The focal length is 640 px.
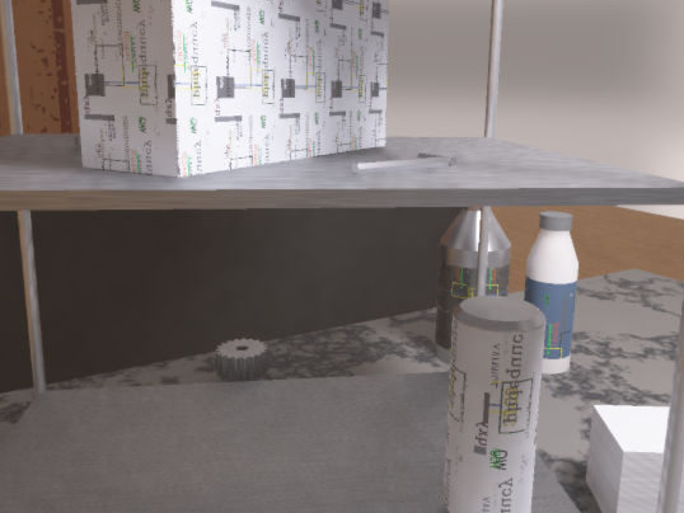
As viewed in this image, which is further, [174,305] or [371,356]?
[174,305]

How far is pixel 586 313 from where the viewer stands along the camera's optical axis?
2.578ft

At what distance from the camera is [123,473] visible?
44.9cm

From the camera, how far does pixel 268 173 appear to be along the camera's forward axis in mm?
301

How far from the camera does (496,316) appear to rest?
1.177 ft

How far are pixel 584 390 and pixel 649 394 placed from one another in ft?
0.187

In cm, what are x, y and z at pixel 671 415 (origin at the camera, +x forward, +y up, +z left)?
(30.1, -7.5, -15.5)

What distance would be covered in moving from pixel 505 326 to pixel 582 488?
0.170m

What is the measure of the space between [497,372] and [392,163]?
0.435 feet

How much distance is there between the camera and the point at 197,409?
53.4 centimetres

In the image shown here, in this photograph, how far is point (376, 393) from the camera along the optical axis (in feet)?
1.846

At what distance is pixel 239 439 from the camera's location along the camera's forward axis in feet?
1.605

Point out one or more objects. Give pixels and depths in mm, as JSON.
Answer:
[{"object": "block", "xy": [637, 471], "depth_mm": 385}, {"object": "bottle", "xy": [553, 287], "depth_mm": 597}, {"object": "can", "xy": [492, 413], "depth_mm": 362}, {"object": "box", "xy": [224, 5], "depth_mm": 287}]

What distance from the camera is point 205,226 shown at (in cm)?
100.8

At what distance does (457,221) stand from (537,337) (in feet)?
0.903

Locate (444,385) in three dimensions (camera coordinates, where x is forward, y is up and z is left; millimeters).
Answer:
(577, -115, -91)
